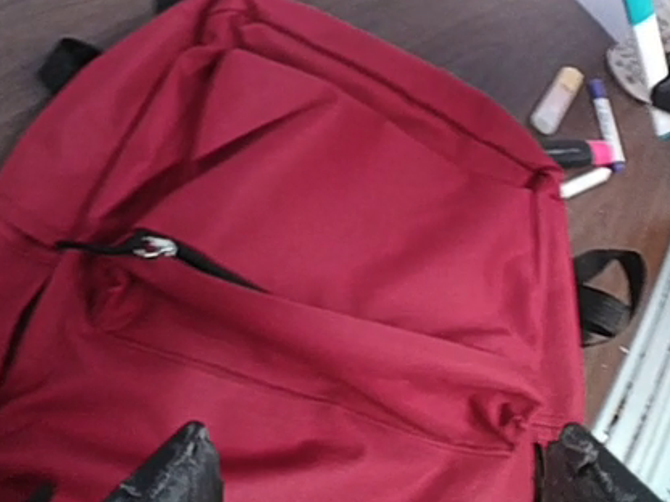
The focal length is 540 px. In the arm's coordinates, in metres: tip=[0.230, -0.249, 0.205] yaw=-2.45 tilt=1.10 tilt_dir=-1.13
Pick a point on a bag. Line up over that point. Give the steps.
Bag: pixel (264, 230)
Where the gripper would land: (237, 478)
Error right in the image ≈ -0.002 m
Error up in the image ≈ 0.114 m
Image right, in the arm's axes = (cos(yaw), sin(yaw)) = (cos(-2.45), sin(-2.45)) = (-0.770, -0.638)
Image up, in the arm's axes = (-sin(yaw), cos(yaw)) = (0.638, -0.770)
Move = error right × image right + error up × image up = -0.002 × (-0.770, -0.638) + 0.114 × (0.638, -0.770) = (0.074, -0.087) m
New position = tip + move = (0.230, -0.249) + (0.074, -0.087) = (0.304, -0.336) m
Distance to move = √(0.074² + (-0.087)²) = 0.114 m
Lined up to begin with (within 0.02 m)? 0.114 ≥ 0.02, so no
